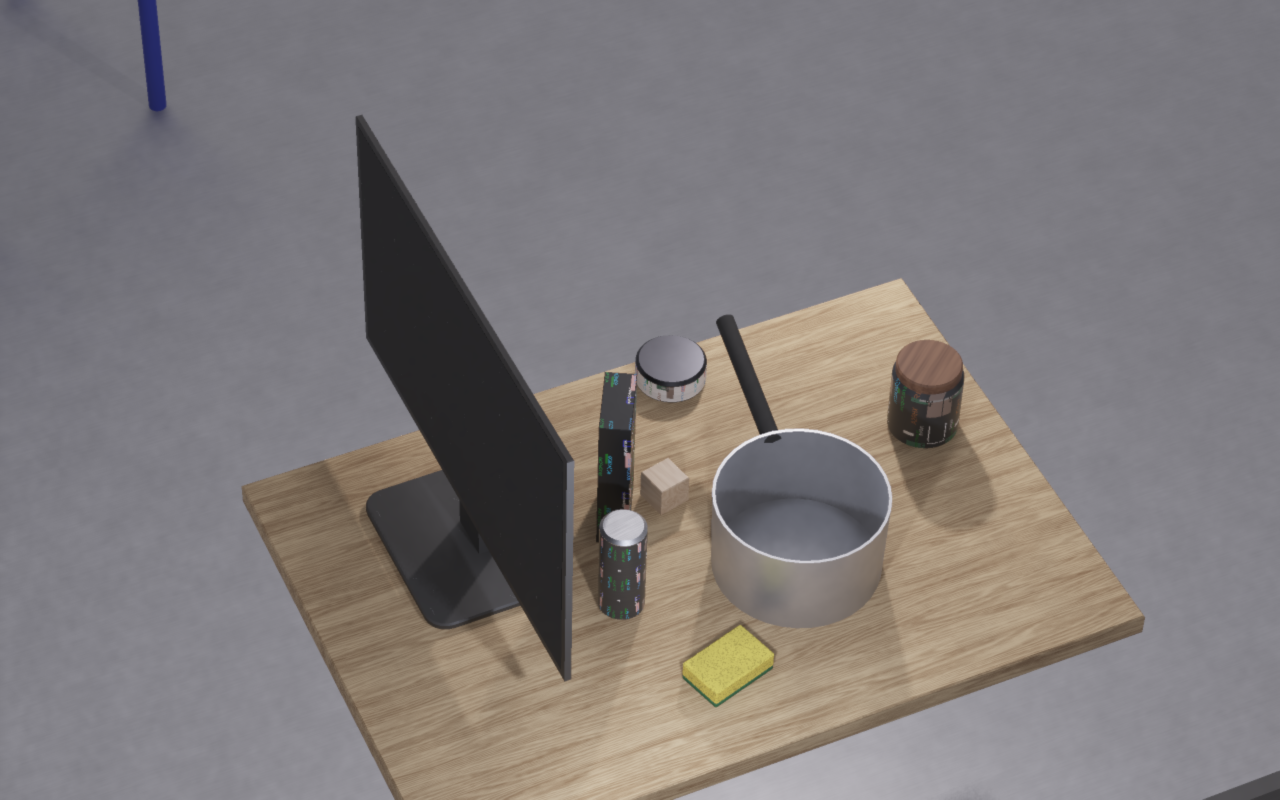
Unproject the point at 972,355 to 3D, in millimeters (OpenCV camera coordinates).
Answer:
(489, -65, 5160)

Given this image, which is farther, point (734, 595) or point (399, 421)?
point (399, 421)

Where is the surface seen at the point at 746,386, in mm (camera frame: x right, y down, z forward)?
(121, -15, 3997)

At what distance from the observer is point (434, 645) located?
12.748ft

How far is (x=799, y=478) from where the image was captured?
401.9 centimetres

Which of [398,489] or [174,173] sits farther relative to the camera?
[174,173]

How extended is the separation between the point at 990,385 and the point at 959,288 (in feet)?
0.67

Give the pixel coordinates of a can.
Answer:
(622, 564)

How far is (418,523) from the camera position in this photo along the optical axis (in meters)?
4.00

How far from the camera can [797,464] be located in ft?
13.13

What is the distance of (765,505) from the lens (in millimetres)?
4034

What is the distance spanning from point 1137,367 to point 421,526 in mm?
1529

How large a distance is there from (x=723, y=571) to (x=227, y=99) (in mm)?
1875

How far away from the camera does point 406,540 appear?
397.7 centimetres

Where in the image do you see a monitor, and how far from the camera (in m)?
(473,428), 3.789 m

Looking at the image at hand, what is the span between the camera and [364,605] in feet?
12.87

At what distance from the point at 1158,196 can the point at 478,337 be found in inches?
78.98

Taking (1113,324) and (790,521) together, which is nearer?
(790,521)

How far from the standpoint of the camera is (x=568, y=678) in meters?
3.76
